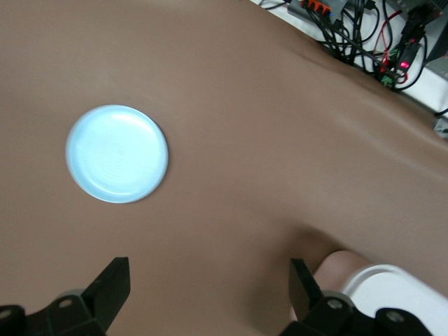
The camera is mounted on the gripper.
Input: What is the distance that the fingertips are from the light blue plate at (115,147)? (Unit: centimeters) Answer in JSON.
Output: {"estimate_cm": 42.6}
